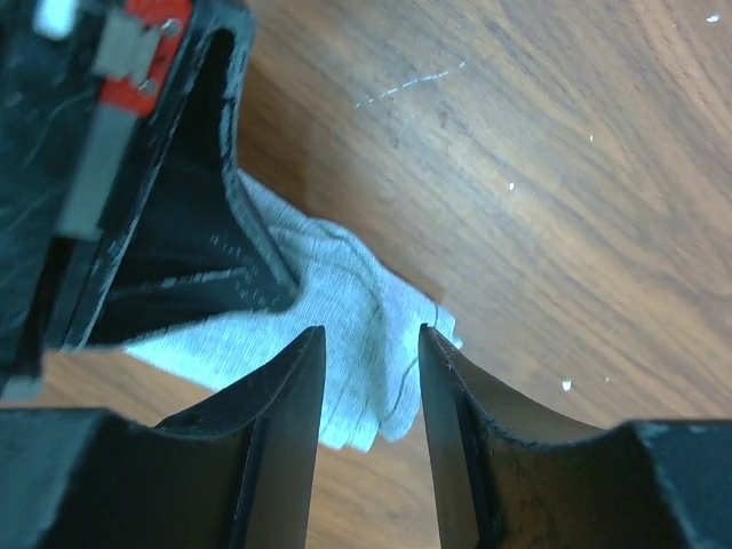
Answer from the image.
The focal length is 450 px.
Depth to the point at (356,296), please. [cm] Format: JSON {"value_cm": 18.6}
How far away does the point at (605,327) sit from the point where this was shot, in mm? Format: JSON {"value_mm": 215}
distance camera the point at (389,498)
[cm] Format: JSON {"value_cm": 23.9}
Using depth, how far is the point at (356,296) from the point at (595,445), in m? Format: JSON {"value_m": 0.150}
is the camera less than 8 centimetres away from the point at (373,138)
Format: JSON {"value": false}
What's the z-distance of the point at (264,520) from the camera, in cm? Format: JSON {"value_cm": 7.1}
